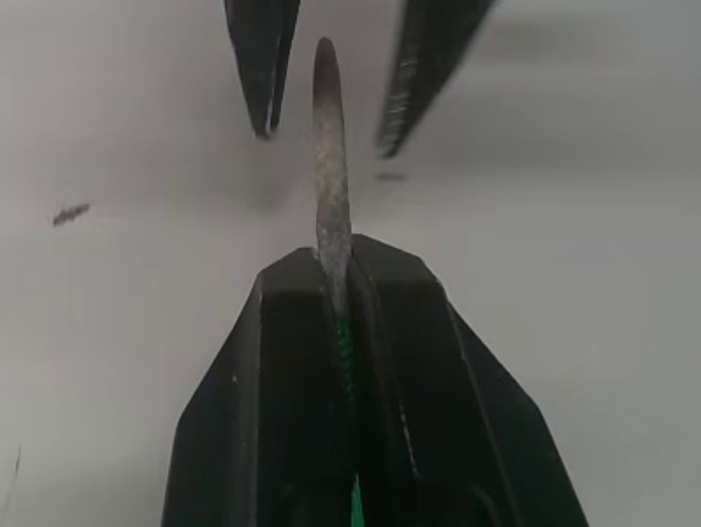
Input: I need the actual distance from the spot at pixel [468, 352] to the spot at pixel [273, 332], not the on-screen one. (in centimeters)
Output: 2 cm
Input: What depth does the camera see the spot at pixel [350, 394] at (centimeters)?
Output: 8 cm
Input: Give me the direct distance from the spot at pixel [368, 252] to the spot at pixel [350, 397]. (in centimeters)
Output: 2 cm
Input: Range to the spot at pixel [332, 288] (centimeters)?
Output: 9 cm
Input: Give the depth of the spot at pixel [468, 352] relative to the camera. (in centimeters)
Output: 7 cm
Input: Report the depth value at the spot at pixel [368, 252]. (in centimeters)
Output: 9 cm
